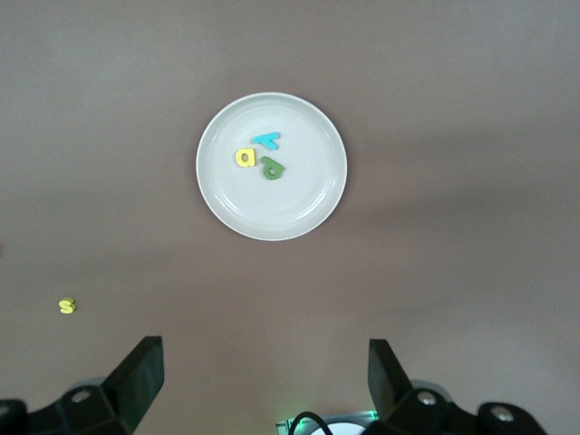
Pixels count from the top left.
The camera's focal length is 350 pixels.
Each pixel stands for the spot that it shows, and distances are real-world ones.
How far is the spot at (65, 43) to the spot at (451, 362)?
About 29.5 inches

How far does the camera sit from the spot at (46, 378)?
About 24.3 inches

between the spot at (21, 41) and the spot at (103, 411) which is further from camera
The spot at (21, 41)

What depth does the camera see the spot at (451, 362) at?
About 23.8 inches

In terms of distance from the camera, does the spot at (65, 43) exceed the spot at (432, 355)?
Nope

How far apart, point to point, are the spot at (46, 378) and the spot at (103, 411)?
About 26.9 inches

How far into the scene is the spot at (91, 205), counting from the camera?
About 19.9 inches

